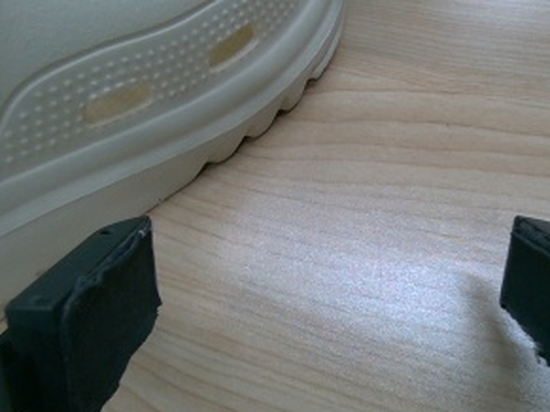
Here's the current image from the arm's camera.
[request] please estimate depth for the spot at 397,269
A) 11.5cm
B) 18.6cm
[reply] A)
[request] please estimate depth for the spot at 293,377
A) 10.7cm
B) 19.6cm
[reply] A)
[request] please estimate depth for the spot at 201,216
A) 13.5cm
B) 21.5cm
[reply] A)
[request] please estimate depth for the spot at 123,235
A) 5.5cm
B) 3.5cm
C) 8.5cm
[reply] C)
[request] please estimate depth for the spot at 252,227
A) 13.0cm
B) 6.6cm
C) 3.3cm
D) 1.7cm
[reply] A)
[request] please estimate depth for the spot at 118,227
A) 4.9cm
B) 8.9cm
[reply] B)
